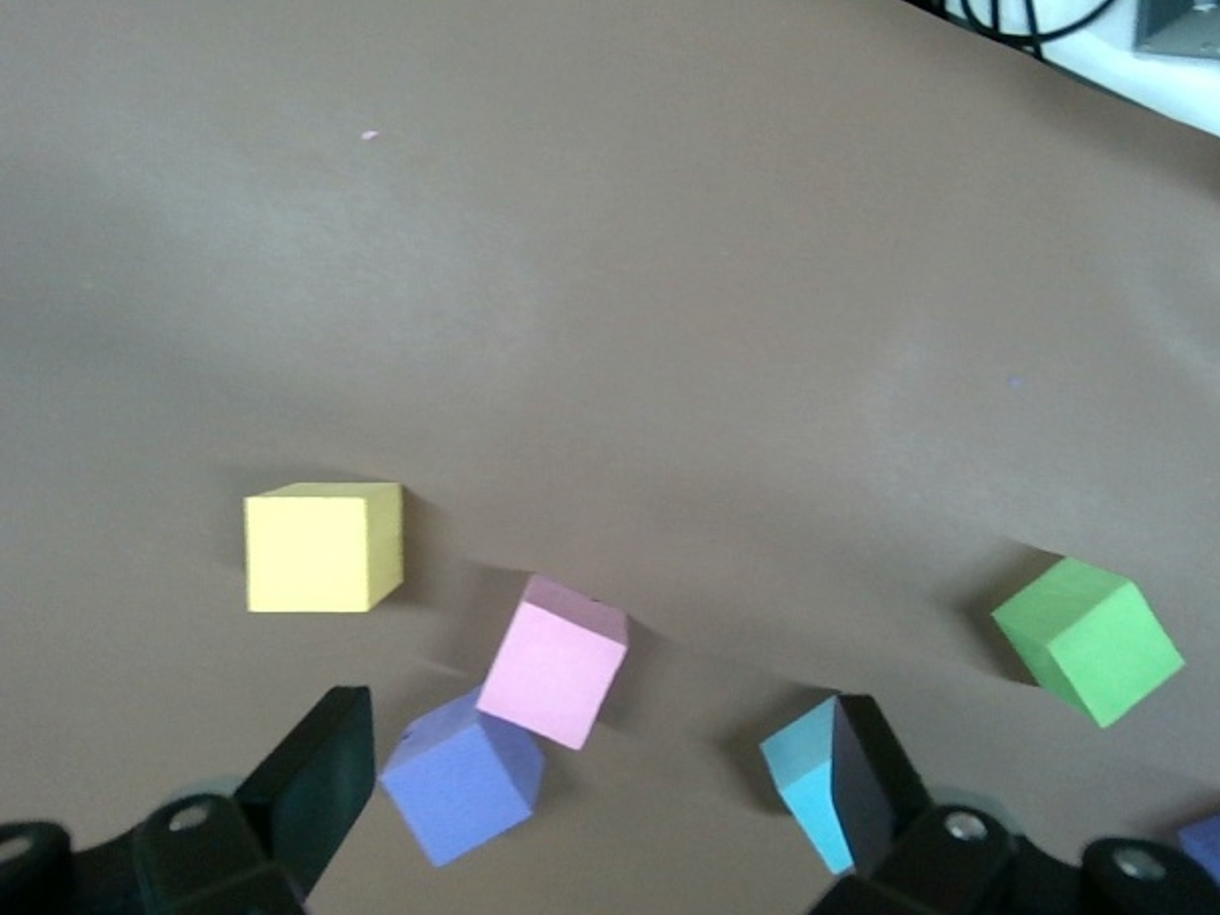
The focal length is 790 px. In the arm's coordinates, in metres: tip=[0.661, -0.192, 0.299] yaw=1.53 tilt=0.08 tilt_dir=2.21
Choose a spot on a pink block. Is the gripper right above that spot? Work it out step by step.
Pink block: at (562, 647)
Going straight down, the gripper lands at: (605, 524)
Error right in the picture ~ -0.024 m
Error up in the picture ~ -0.056 m
Picture right, in the arm's axes = (cos(yaw), sin(yaw)) = (cos(1.53), sin(1.53)) = (0.041, 0.999)
Picture up, in the arm's axes = (-sin(yaw), cos(yaw)) = (-0.999, 0.041)
Move = error right * picture right + error up * picture up = -0.024 * (0.041, 0.999) + (-0.056) * (-0.999, 0.041) = (0.055, -0.026) m
New position = tip + move = (0.661, -0.192) + (0.055, -0.026) = (0.716, -0.218) m
Length of the move = sqrt(0.055**2 + (-0.026)**2) = 0.061 m
Lined up (within 0.02 m)? 0.061 >= 0.02, so no
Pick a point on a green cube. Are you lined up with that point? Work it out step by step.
Green cube: at (1093, 643)
Going straight down, the gripper lands at: (605, 524)
Error right in the picture ~ 0.266 m
Error up in the picture ~ -0.063 m
Picture right, in the arm's axes = (cos(yaw), sin(yaw)) = (cos(1.53), sin(1.53)) = (0.041, 0.999)
Picture up, in the arm's axes = (-sin(yaw), cos(yaw)) = (-0.999, 0.041)
Move = error right * picture right + error up * picture up = 0.266 * (0.041, 0.999) + (-0.063) * (-0.999, 0.041) = (0.074, 0.263) m
New position = tip + move = (0.661, -0.192) + (0.074, 0.263) = (0.735, 0.071) m
Length of the move = sqrt(0.074**2 + 0.263**2) = 0.273 m
Lined up (within 0.02 m)? 0.273 >= 0.02, so no
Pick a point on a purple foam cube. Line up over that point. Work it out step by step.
Purple foam cube: at (465, 772)
Going straight down, the gripper lands at: (605, 524)
Error right in the picture ~ -0.076 m
Error up in the picture ~ -0.121 m
Picture right, in the arm's axes = (cos(yaw), sin(yaw)) = (cos(1.53), sin(1.53)) = (0.041, 0.999)
Picture up, in the arm's axes = (-sin(yaw), cos(yaw)) = (-0.999, 0.041)
Move = error right * picture right + error up * picture up = -0.076 * (0.041, 0.999) + (-0.121) * (-0.999, 0.041) = (0.118, -0.081) m
New position = tip + move = (0.661, -0.192) + (0.118, -0.081) = (0.779, -0.273) m
Length of the move = sqrt(0.118**2 + (-0.081)**2) = 0.143 m
Lined up already (within 0.02 m)? 0.143 >= 0.02, so no
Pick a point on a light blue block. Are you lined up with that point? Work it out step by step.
Light blue block: at (796, 752)
Going straight down, the gripper lands at: (605, 524)
Error right in the picture ~ 0.106 m
Error up in the picture ~ -0.130 m
Picture right, in the arm's axes = (cos(yaw), sin(yaw)) = (cos(1.53), sin(1.53)) = (0.041, 0.999)
Picture up, in the arm's axes = (-sin(yaw), cos(yaw)) = (-0.999, 0.041)
Move = error right * picture right + error up * picture up = 0.106 * (0.041, 0.999) + (-0.130) * (-0.999, 0.041) = (0.134, 0.101) m
New position = tip + move = (0.661, -0.192) + (0.134, 0.101) = (0.795, -0.091) m
Length of the move = sqrt(0.134**2 + 0.101**2) = 0.168 m
Lined up (within 0.02 m)? 0.168 >= 0.02, so no
